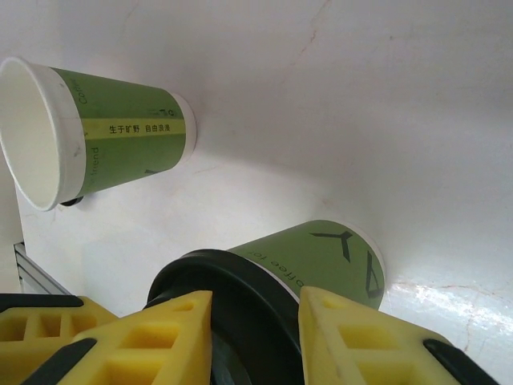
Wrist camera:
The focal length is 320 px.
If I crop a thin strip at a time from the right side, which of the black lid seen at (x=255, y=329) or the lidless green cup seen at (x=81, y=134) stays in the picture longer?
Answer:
the lidless green cup
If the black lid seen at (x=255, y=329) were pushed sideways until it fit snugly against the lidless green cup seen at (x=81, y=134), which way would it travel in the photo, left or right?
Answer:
left
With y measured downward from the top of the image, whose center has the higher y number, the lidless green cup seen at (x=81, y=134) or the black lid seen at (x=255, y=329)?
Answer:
the black lid
